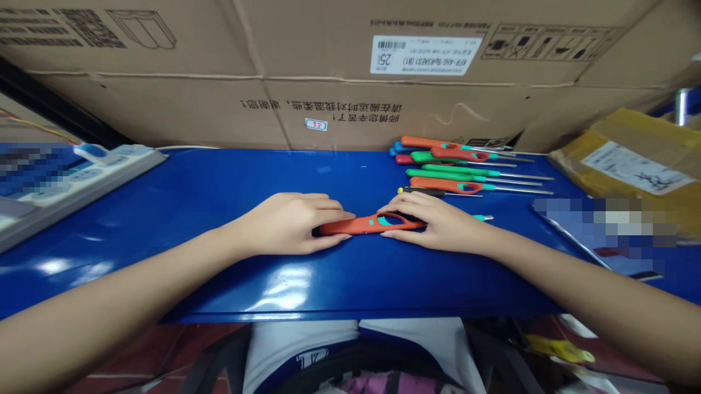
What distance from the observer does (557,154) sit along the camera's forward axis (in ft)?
1.301

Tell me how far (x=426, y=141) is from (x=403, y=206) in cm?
22.6

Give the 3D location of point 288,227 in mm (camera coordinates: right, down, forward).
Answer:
(-70, 42, 181)

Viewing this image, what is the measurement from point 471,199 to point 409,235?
168mm

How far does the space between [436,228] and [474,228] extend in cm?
4.1

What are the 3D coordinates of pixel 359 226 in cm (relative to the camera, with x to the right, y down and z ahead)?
(0.4, 5.6, 24.7)

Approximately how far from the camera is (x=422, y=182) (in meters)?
0.326

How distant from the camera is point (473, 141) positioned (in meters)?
0.407

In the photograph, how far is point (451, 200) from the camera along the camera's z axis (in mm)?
311

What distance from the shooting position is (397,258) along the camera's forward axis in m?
0.243

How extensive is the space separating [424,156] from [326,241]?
286mm

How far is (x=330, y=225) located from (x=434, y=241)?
13.8 centimetres

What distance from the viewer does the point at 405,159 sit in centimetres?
37.6

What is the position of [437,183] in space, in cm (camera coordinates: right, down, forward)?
(15.1, -3.2, 32.6)

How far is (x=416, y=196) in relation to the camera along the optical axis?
0.257m

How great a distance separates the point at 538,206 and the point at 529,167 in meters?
0.185

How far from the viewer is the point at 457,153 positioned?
35.1 cm

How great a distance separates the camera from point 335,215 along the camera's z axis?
0.212 meters
